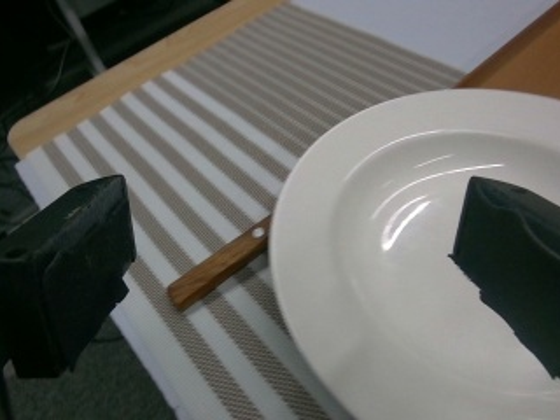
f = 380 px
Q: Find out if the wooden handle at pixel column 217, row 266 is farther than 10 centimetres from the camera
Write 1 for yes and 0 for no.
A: 1
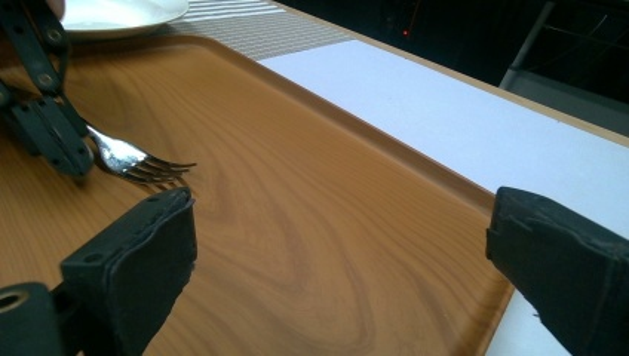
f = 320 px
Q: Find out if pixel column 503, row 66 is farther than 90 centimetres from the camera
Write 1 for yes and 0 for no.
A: 1
